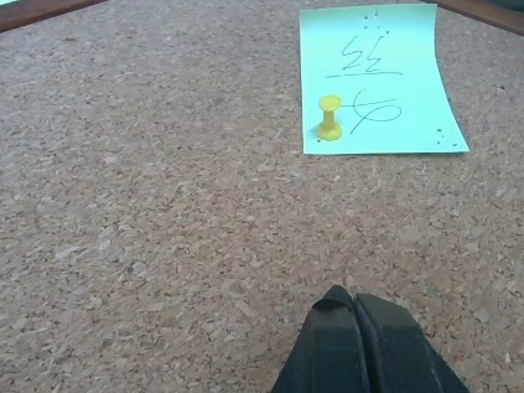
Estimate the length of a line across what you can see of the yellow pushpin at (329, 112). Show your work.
Actual span ≈ 1.4 cm
Opposite edges: (329, 96), (329, 140)
Span in the image = 140 - 96 = 44 px
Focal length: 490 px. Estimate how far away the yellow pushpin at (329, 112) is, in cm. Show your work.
Depth = focal length · actual span / span in the image = 490 · 1.4 / 44 = 15.6 cm
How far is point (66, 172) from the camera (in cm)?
13.4
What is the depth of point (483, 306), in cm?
11.4
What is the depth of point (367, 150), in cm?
15.1
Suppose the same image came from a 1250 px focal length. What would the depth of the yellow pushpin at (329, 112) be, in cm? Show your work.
Depth = focal length · actual span / span in the image = 1250 · 1.4 / 44 = 39.8 cm
